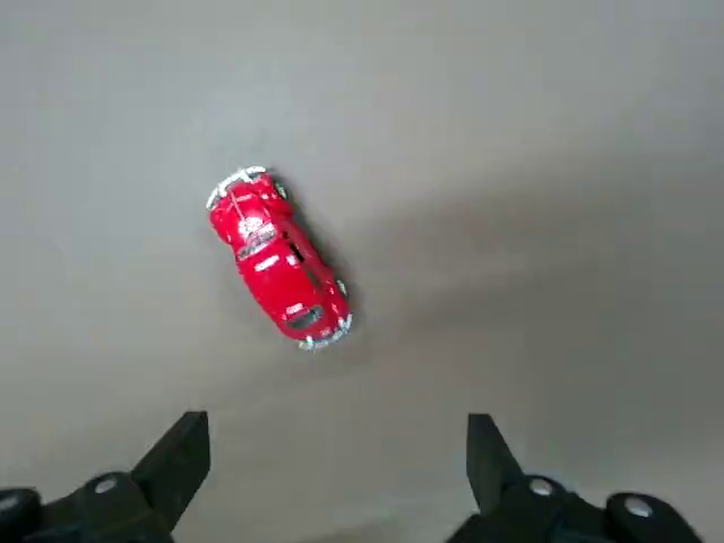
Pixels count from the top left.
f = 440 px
Q1. Planning a pinch grasp on the car near (278, 261): how wide is it?
1: 46 mm 2: 32 mm 3: 21 mm 4: 68 mm
A1. 1: 46 mm

Q2. Estimate the actual length of the car near (278, 261).
1: 212 mm 2: 117 mm 3: 36 mm 4: 65 mm
A2. 2: 117 mm

Q3. Find the depth of the car near (278, 261).
1: 249 mm 2: 453 mm 3: 1503 mm 4: 825 mm
A3. 1: 249 mm

